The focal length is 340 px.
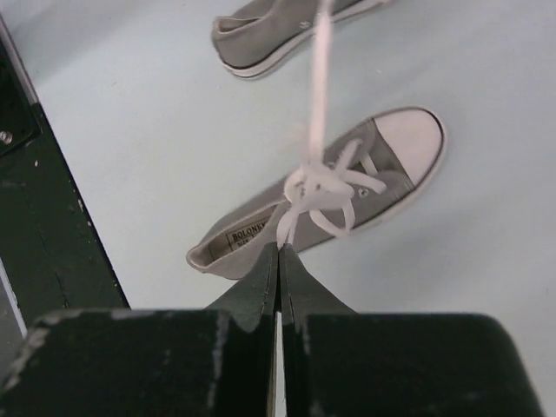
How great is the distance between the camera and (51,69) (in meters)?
0.427

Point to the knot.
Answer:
(317, 184)

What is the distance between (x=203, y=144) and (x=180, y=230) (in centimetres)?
9.9

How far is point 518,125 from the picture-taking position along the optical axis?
1.062ft

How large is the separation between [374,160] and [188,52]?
0.841 feet

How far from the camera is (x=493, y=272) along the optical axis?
312 mm

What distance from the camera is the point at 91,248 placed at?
38.7cm

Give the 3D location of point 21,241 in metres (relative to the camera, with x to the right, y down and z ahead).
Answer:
(-0.311, 0.038, 0.401)

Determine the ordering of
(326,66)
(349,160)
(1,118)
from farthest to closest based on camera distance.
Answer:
(1,118), (326,66), (349,160)

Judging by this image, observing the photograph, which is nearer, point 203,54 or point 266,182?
point 266,182

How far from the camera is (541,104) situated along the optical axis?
32.2 centimetres

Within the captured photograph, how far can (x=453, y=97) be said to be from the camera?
13.29 inches

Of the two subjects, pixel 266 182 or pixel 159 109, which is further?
pixel 159 109

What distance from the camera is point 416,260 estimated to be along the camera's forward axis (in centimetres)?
32.5

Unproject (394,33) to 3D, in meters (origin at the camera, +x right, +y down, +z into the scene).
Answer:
(0.119, -0.187, 0.356)

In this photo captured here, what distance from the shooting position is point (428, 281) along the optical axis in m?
0.321

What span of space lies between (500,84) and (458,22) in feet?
0.259

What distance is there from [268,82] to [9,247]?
1.193 ft
